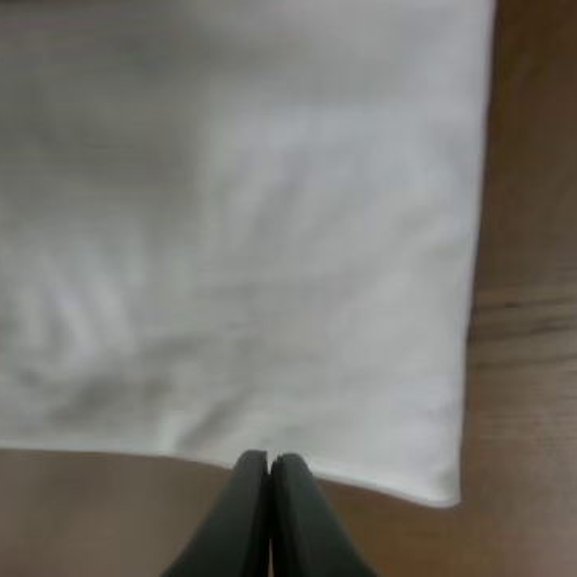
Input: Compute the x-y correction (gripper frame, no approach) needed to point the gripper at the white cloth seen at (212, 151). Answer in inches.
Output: 0.7 in to the left and 1.6 in up
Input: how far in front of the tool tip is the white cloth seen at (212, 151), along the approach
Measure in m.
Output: 0.095 m
